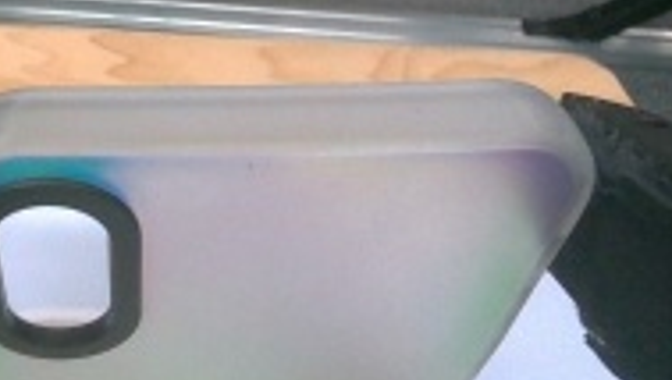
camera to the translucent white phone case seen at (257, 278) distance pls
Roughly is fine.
8 cm.
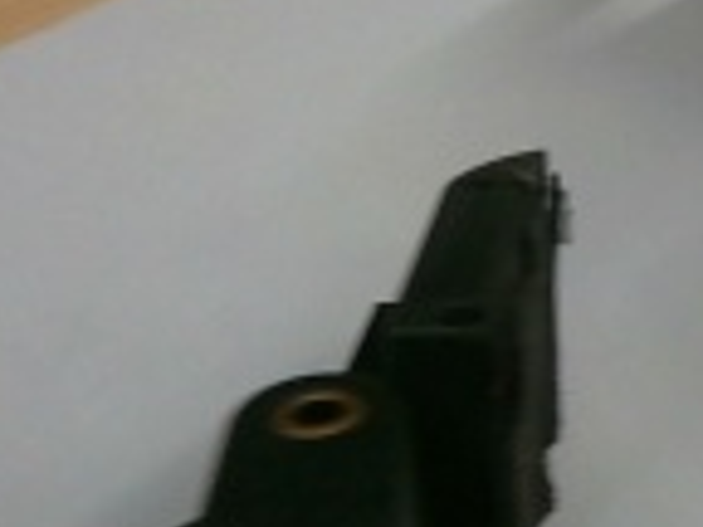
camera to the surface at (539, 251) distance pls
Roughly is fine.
9 cm.
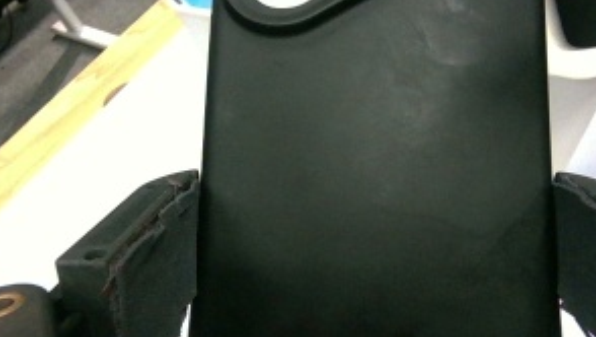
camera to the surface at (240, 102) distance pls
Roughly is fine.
10 cm.
